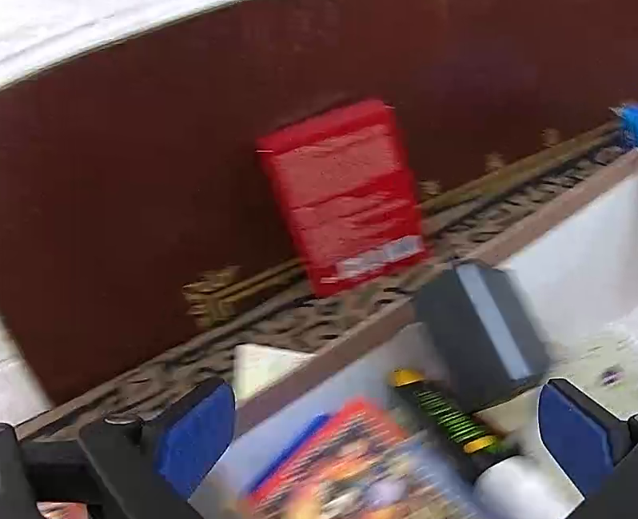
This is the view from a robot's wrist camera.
What's the distance from my viewpoint to pixel (243,62) in mm?
It's about 465 millimeters away.
What's the camera's distance to pixel (411,82) in mm?
About 530 millimeters from the camera.
Estimate the distance from the camera to pixel (584,517). Answer in mm.
Approximately 68 millimeters.
